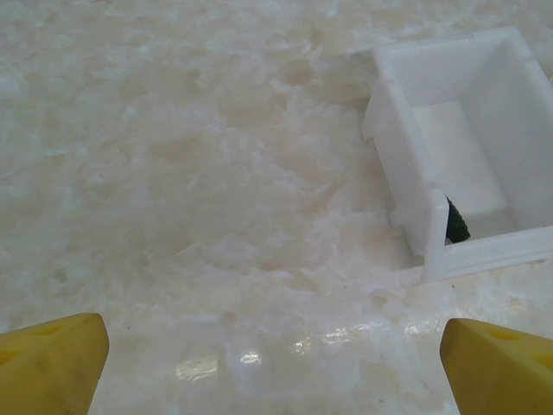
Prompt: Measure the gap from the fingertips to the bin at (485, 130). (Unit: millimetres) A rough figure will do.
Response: The fingertips are 317 mm from the bin.

